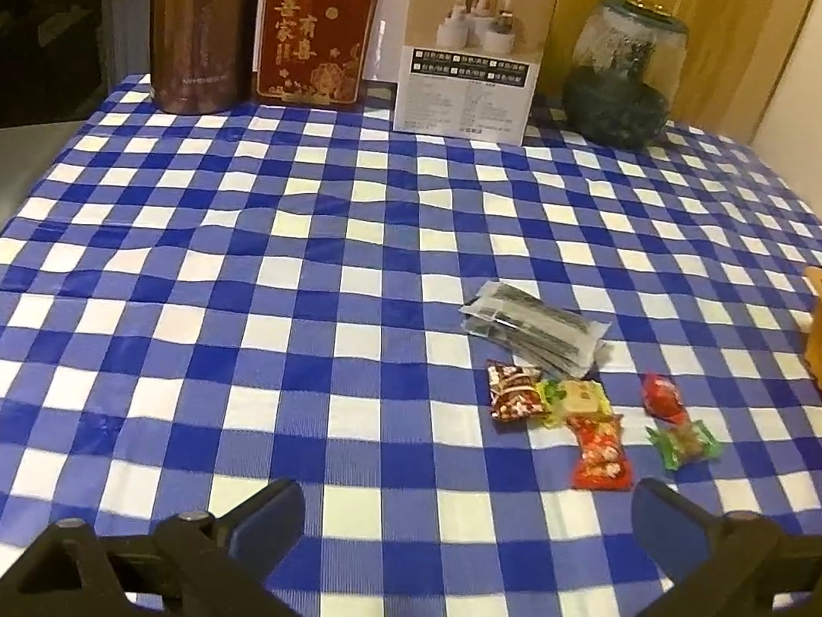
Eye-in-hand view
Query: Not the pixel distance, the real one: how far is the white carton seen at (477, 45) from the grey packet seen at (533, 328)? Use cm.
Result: 30.7 cm
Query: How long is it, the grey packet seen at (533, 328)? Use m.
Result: 0.091 m
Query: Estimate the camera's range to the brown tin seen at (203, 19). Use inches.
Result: 17.2 in
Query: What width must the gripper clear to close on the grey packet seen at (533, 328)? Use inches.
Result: 1.5 in
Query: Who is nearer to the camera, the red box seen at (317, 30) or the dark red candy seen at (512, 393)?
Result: the dark red candy
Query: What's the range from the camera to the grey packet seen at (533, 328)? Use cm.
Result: 34.7 cm
